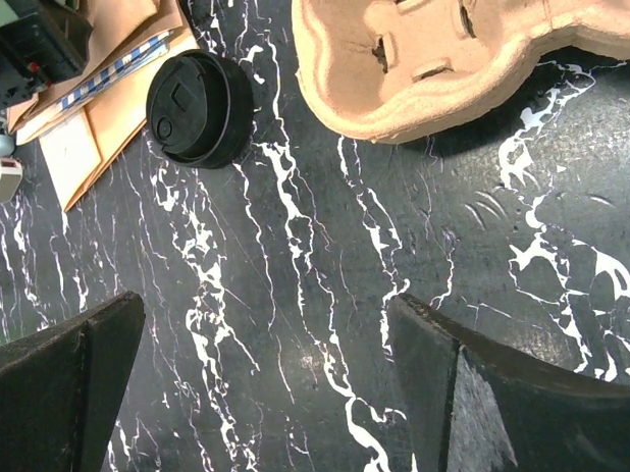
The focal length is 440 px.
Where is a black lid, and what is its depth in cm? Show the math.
Position in the image: (199, 101)
Opposite edges: (199, 50), (199, 167)
Size in the image = 167 - 50 = 117 px
Real size: about 8.8 cm
Distance from the camera = focal length * real size / size in the image = 440 * 8.8 / 117 = 33.1 cm
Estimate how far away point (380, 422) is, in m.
0.30
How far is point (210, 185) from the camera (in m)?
0.37
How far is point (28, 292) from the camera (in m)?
0.59
